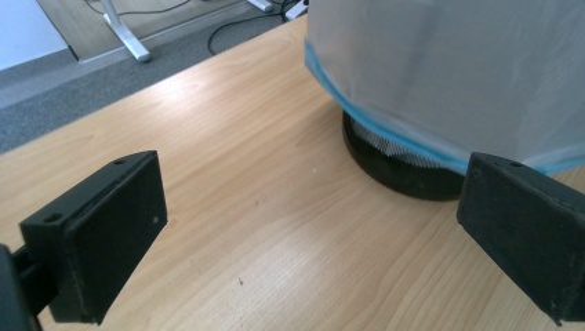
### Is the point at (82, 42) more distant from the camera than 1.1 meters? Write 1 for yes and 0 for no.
1

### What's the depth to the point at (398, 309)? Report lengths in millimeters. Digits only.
250

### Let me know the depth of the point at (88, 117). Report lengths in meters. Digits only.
0.37

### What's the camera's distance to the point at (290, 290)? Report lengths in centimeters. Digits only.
26

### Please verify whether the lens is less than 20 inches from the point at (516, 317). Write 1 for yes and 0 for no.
1

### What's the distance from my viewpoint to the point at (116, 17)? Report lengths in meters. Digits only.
1.55

